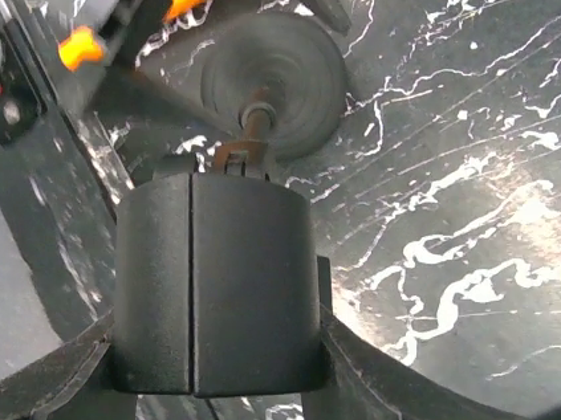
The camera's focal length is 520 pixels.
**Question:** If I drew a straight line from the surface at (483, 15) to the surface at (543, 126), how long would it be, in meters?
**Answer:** 0.089 m

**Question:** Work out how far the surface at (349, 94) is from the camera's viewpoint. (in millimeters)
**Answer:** Depth: 413 mm.

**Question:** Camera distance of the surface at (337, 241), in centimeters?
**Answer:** Somewhere near 40.6 cm.

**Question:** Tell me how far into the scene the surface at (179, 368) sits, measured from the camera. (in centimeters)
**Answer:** Looks like 10.0 cm.

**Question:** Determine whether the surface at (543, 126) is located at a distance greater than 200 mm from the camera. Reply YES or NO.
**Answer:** YES

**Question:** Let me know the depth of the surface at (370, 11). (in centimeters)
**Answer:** The depth is 41.3 cm.

